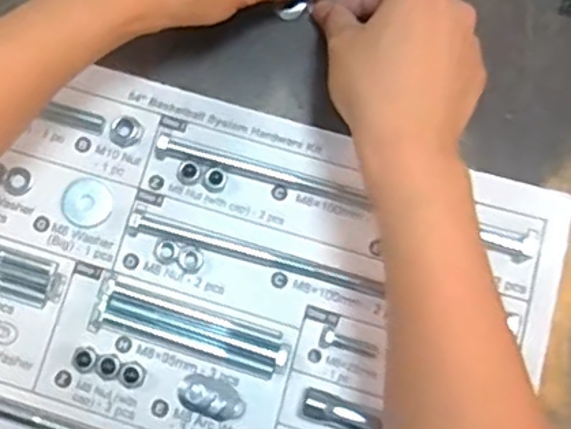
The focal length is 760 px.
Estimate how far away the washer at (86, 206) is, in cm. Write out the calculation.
Opposite edges: (60, 202), (113, 202)
Real size ≈ 3.0 cm
Size in pixels = 113 − 60 = 53 px
Distance = focal length × real size / size in pixels = 760 × 3.0 / 53 = 43.0 cm
